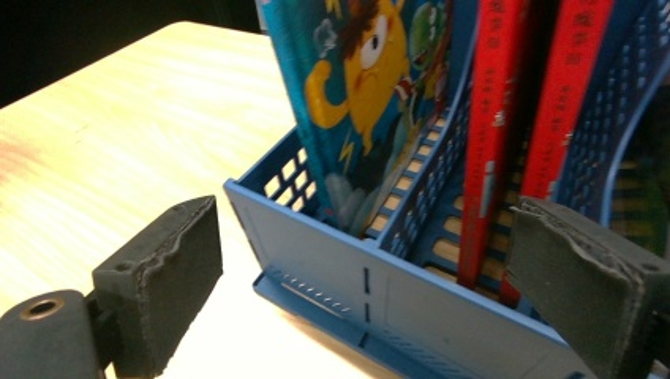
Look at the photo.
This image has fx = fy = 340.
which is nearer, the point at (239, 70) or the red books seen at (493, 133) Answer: The red books seen at (493, 133).
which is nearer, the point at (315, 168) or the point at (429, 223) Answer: The point at (315, 168).
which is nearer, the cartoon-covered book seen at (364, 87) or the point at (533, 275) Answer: The point at (533, 275).
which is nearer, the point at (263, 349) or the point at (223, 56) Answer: The point at (263, 349).
